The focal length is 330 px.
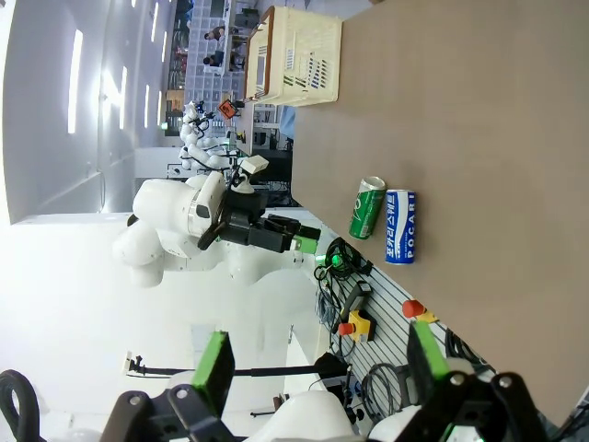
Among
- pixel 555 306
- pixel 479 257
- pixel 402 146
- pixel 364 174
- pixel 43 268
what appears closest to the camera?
pixel 555 306

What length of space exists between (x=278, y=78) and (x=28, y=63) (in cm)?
244.7

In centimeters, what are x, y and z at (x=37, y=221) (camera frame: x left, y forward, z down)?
(169.5, 172.6, -4.7)

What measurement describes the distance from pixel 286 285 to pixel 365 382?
1.186 meters

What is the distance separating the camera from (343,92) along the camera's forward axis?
2.734 feet

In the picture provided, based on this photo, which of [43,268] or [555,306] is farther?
[43,268]

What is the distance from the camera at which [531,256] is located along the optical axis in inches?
13.52

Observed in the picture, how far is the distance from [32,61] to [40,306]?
75.47 inches

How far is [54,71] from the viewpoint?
2248 millimetres

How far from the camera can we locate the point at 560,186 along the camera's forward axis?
0.297 m

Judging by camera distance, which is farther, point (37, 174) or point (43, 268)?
point (37, 174)

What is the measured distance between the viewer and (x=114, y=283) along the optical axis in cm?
184.4

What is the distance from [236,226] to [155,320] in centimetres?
173.0

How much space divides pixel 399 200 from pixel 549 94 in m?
0.317

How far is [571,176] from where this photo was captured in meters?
0.281

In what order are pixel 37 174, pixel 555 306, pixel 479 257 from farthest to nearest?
pixel 37 174 → pixel 479 257 → pixel 555 306

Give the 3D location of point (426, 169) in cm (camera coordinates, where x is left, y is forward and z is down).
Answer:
(-22.9, 54.6, -10.3)

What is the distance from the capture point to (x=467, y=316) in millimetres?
454

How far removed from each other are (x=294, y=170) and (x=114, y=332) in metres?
1.627

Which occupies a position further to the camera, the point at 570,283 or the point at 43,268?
the point at 43,268

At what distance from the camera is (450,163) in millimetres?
486

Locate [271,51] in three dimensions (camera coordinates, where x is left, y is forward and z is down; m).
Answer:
(0.062, 0.771, -0.455)

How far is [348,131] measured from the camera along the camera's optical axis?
0.827 metres
